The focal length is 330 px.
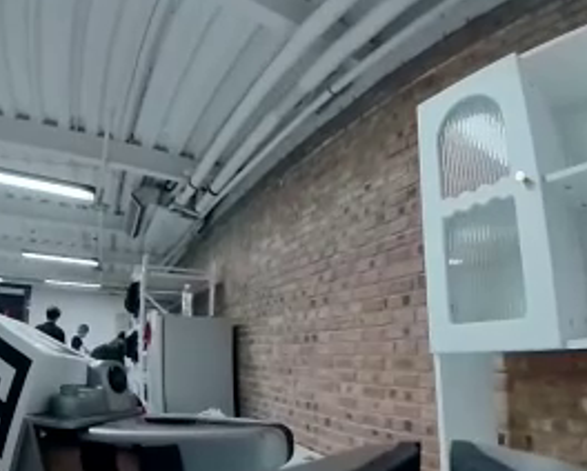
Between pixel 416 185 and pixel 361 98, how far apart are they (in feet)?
2.368

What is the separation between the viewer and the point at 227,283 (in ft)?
9.779

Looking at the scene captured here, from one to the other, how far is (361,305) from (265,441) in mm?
1281

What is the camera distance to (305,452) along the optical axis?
1536mm

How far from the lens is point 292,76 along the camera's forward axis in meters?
1.800

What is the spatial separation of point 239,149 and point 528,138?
198.1 cm

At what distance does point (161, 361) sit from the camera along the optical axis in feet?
7.466

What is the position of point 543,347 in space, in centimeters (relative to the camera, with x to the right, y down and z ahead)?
(40.4, 18.8, 43.1)

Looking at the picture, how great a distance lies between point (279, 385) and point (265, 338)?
32.9 cm

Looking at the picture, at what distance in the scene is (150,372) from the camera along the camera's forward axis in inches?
96.15

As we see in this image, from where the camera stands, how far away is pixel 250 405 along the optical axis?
2302 millimetres

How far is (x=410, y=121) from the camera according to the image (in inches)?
52.58

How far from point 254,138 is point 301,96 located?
0.498 metres

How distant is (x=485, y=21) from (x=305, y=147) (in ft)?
4.173

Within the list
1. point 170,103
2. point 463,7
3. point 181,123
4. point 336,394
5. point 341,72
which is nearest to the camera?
point 463,7

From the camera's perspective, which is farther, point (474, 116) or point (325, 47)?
point (325, 47)

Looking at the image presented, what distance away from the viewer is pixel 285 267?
6.773 ft

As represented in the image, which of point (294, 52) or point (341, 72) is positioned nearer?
point (294, 52)

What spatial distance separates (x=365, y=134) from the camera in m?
1.601

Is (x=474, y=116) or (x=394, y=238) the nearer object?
(x=474, y=116)

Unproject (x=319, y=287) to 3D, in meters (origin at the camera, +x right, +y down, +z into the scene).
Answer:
(0.120, 0.259, 1.705)

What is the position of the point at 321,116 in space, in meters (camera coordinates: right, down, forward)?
(0.135, -0.696, 1.996)

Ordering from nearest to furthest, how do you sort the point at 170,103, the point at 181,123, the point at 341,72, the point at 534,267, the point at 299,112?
the point at 534,267 → the point at 341,72 → the point at 299,112 → the point at 170,103 → the point at 181,123
